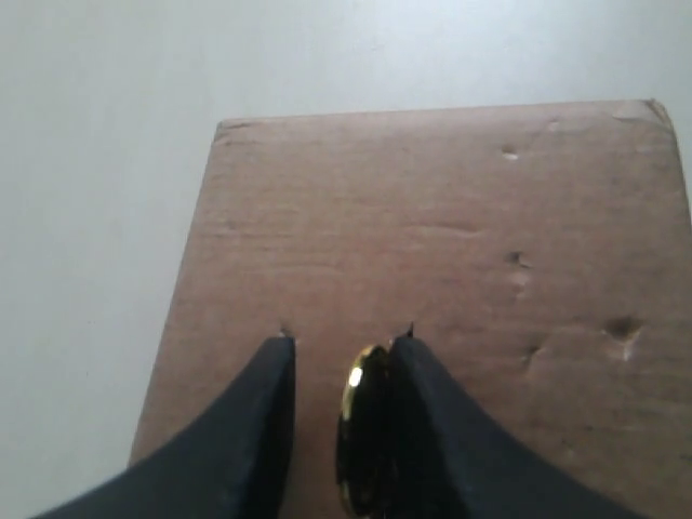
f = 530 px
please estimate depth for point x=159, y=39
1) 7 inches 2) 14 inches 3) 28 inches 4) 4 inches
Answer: 2
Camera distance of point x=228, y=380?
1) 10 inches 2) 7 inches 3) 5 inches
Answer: 3
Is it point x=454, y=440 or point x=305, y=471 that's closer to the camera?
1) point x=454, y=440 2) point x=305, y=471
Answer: 1
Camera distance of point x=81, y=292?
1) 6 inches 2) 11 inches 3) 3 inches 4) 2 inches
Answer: 2
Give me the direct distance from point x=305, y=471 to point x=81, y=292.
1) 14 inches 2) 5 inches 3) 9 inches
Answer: 3
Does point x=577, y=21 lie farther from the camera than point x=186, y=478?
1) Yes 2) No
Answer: 1
